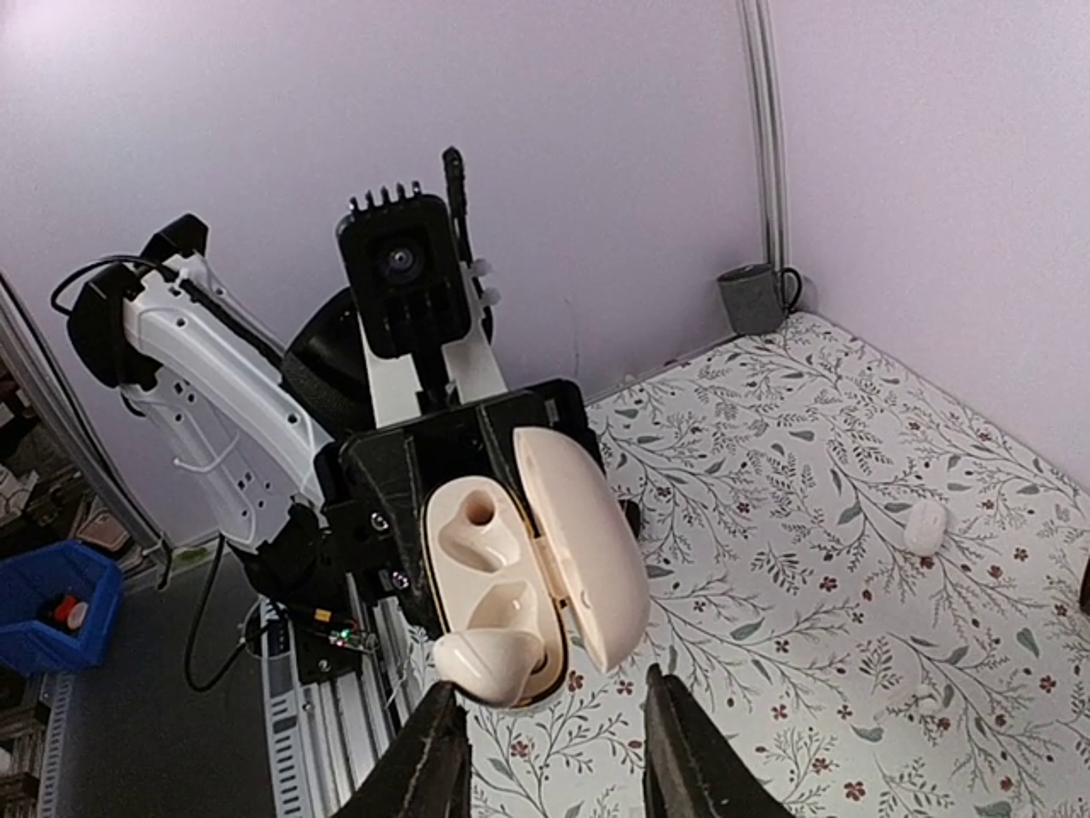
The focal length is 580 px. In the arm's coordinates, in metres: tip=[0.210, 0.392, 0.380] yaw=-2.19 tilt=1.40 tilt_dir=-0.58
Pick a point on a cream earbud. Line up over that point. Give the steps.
Cream earbud: at (486, 655)
Where the gripper would land: (557, 707)
Offset right in the image ≈ -0.009 m
Offset up in the image ≈ 0.004 m
Image right, in the arm's axes = (cos(yaw), sin(yaw)) = (cos(-2.19), sin(-2.19)) = (-0.580, -0.814)
Image up, in the arm's axes = (-sin(yaw), cos(yaw)) = (0.814, -0.580)
Move = offset right × image right + offset up × image up = -0.009 × (-0.580, -0.814) + 0.004 × (0.814, -0.580) = (0.008, 0.005) m
Goal = tip + move = (0.210, 0.392) + (0.008, 0.005) = (0.218, 0.397) m
Length of the move = √(0.008² + 0.005²) = 0.009 m
Lined up before moving (within 0.02 m)? 0.009 < 0.02, so yes
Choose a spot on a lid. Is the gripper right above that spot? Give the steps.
Lid: at (588, 546)
Where the gripper would land: (557, 707)
Offset right in the image ≈ 0.010 m
Offset up in the image ≈ 0.022 m
Image right, in the arm's axes = (cos(yaw), sin(yaw)) = (cos(-2.19), sin(-2.19)) = (-0.580, -0.814)
Image up, in the arm's axes = (-sin(yaw), cos(yaw)) = (0.814, -0.580)
Move = offset right × image right + offset up × image up = 0.010 × (-0.580, -0.814) + 0.022 × (0.814, -0.580) = (0.012, -0.021) m
Goal = tip + move = (0.210, 0.392) + (0.012, -0.021) = (0.222, 0.371) m
Length of the move = √(0.012² + (-0.021)²) = 0.024 m
Lined up (within 0.02 m)? 0.024 ≥ 0.02, so no
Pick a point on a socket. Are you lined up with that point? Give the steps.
Socket: at (479, 513)
Where the gripper would land: (557, 707)
Offset right in the image ≈ -0.014 m
Offset up in the image ≈ 0.044 m
Image right, in the arm's axes = (cos(yaw), sin(yaw)) = (cos(-2.19), sin(-2.19)) = (-0.580, -0.814)
Image up, in the arm's axes = (-sin(yaw), cos(yaw)) = (0.814, -0.580)
Move = offset right × image right + offset up × image up = -0.014 × (-0.580, -0.814) + 0.044 × (0.814, -0.580) = (0.044, -0.014) m
Goal = tip + move = (0.210, 0.392) + (0.044, -0.014) = (0.254, 0.378) m
Length of the move = √(0.044² + (-0.014)²) = 0.046 m
Lined up (within 0.02 m)? 0.046 ≥ 0.02, so no
